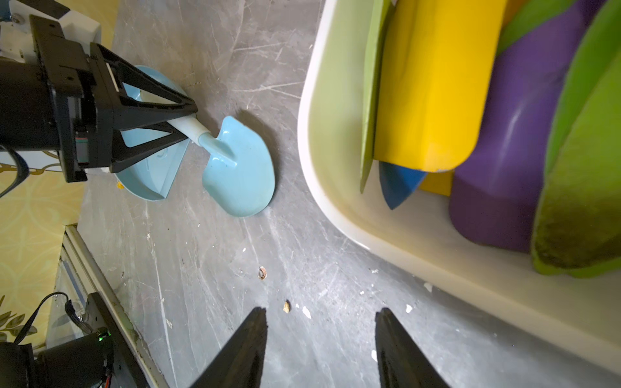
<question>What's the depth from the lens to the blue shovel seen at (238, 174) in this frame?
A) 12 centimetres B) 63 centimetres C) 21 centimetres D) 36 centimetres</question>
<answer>C</answer>
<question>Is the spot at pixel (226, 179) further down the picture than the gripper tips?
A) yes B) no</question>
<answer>B</answer>
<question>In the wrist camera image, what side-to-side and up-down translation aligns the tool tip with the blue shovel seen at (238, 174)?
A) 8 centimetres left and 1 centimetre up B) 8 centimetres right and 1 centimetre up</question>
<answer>A</answer>
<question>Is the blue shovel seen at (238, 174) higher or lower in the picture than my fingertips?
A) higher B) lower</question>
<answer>A</answer>
